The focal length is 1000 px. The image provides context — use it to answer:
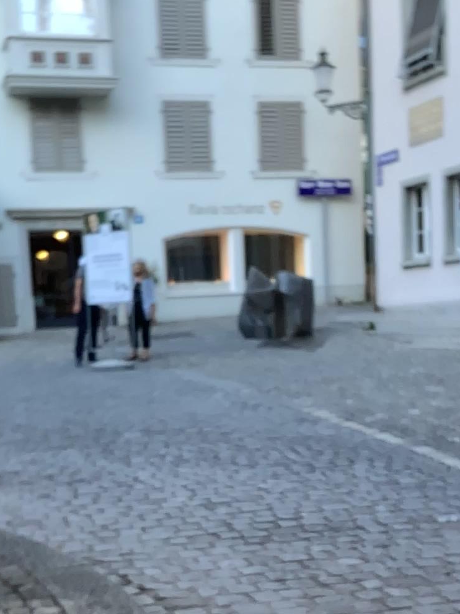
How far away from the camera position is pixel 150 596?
12.6 ft

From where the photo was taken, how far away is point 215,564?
4360 millimetres

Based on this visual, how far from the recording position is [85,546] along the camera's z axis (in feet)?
15.1

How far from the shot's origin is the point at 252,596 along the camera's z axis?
392 centimetres

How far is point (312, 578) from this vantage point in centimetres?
415

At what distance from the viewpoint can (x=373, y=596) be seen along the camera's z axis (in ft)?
12.8

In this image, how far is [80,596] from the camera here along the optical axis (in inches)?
148
